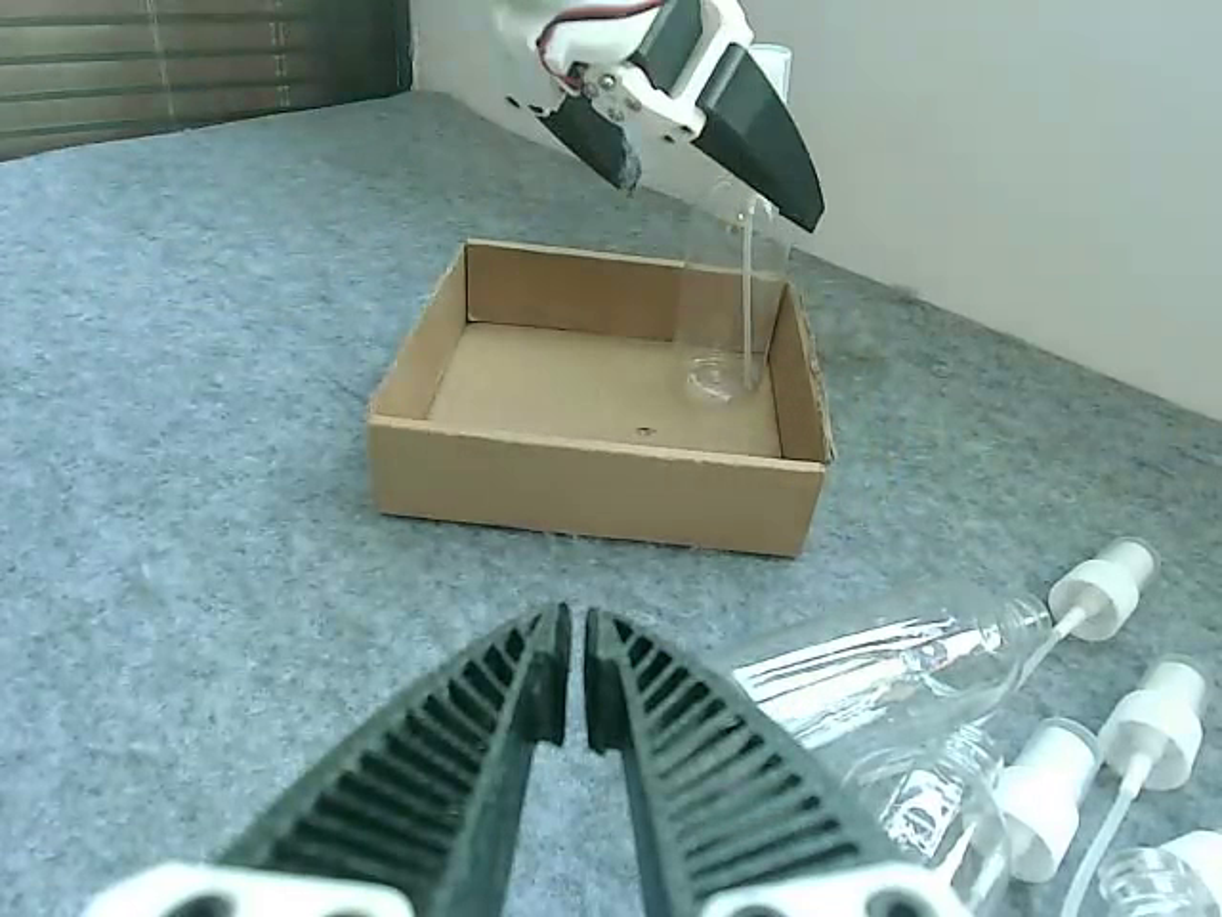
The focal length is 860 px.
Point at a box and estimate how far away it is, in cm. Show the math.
Position in the image: (594, 469)
Edge pixels: (387, 371), (828, 419)
Apparent span = sqrt((828 - 387)**2 + (419 - 371)**2) = 444 px
Real span ~ 15.7 cm
Distance from the camera = focal length * real span / apparent span = 860 * 15.7 / 444 = 30.4 cm
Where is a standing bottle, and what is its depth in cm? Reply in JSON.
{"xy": [736, 287], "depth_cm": 35.5}
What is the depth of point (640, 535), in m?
0.301
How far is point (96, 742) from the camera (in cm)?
22.5
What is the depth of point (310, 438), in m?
0.337
